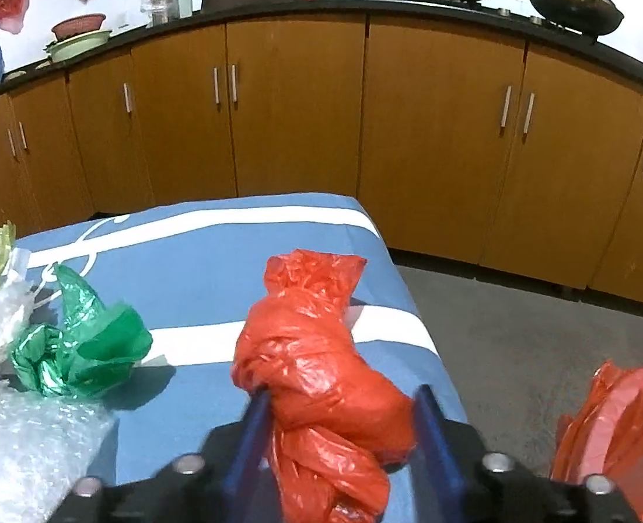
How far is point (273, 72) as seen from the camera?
0.849m

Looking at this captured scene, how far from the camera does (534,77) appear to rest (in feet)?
2.159

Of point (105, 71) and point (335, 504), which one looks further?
point (105, 71)

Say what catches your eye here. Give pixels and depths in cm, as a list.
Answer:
- blue-and-white striped cloth (206, 288): 22.6 cm
- knotted red plastic bag (329, 388): 10.1 cm
- crumpled green bag (78, 347): 12.4 cm

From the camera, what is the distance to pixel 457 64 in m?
0.711

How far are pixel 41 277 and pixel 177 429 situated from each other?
22.2cm

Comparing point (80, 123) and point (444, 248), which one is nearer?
point (444, 248)

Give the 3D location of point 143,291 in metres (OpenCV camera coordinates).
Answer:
(-0.123, 0.018, 0.227)

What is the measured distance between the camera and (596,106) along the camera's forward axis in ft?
2.053

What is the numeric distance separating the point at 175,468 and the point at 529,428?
0.801 meters

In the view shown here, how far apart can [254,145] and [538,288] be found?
0.979m

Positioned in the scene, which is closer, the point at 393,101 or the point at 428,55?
the point at 428,55

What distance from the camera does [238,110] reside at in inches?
36.83

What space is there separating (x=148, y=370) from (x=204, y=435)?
0.055 m

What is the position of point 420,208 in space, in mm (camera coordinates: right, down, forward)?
(270, -148, 952)

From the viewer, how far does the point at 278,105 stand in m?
0.900

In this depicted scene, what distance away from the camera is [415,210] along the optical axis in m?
0.960

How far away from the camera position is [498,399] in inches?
27.46
